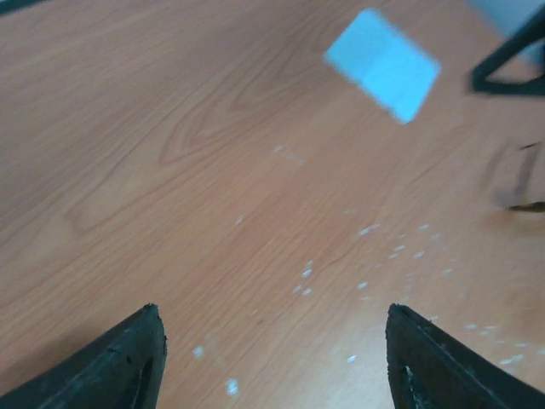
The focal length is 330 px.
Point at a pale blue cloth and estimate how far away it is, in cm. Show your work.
Position in the image: (377, 59)
Opposite edges: (345, 30), (425, 98)
Size in the image = √((425 − 345)² + (98 − 30)²) = 105 px
True size ≈ 14.3 cm
Distance from the camera = focal length × true size / size in the image = 330 × 14.3 / 105 = 44.9 cm
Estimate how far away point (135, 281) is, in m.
0.265
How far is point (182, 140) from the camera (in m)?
0.319
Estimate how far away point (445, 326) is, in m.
0.338
